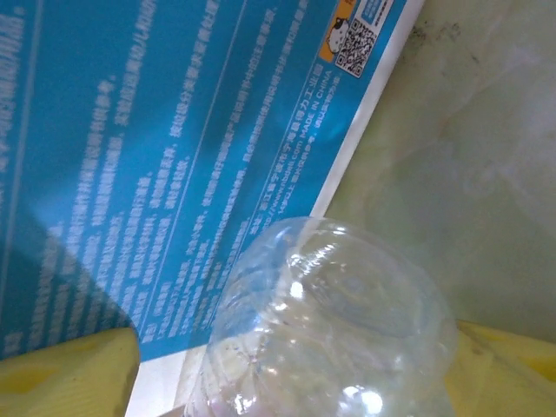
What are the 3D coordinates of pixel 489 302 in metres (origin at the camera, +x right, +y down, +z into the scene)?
(0.057, 0.026, 0.092)

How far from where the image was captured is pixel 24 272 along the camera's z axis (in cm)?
6.7

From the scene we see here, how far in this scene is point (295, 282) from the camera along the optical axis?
102 millimetres

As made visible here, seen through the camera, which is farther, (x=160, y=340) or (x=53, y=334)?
(x=160, y=340)

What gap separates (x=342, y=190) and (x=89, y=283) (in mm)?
89

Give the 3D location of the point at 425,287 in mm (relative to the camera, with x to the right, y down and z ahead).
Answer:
(43, 24, 101)

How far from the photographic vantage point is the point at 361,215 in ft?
0.405

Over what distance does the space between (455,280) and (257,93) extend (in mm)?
77

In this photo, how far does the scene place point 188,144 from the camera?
0.076m

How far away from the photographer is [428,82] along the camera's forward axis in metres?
0.108

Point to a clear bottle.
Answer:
(330, 322)

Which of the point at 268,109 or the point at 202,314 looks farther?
the point at 202,314

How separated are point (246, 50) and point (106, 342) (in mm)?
76

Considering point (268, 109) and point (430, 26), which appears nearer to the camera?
point (268, 109)

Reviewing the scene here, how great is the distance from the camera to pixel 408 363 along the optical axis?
94 mm

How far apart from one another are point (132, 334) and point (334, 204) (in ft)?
0.269

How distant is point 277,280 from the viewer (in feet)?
0.337

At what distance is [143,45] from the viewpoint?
0.199 ft
